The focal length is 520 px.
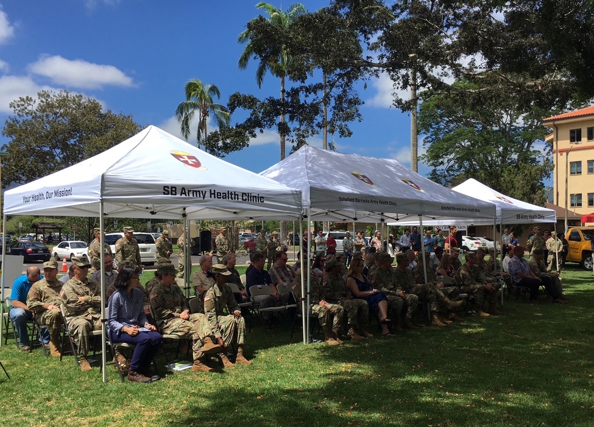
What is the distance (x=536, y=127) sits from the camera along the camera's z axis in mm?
48952

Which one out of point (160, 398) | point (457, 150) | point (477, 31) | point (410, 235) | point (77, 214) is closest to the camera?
point (160, 398)

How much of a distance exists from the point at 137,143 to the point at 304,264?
312 cm

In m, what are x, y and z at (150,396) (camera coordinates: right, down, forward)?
(-1.48, 1.85, 5.21)

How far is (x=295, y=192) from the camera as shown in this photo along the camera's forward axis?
7528 mm

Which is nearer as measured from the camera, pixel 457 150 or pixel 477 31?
pixel 477 31

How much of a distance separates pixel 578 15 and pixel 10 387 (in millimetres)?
10288

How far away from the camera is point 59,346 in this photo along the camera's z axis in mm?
7012

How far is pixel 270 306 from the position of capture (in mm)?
8778

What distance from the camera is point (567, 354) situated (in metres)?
7.06

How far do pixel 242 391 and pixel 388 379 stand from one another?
165 centimetres

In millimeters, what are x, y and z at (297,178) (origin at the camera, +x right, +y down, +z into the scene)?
(10, -553, 8243)

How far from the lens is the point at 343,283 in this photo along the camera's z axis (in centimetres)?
831

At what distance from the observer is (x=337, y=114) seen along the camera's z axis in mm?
16070

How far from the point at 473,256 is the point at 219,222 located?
32.0 m

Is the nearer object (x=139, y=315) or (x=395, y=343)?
(x=139, y=315)

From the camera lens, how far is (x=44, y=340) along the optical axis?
7269 mm

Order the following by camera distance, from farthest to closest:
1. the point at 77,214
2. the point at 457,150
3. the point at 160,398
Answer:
the point at 457,150 → the point at 77,214 → the point at 160,398

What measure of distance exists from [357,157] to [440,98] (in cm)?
457

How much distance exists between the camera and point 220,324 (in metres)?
6.62

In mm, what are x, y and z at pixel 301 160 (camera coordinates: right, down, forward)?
(87, -945, 9236)

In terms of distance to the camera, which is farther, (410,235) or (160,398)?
(410,235)

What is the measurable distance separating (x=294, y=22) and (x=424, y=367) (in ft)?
32.8
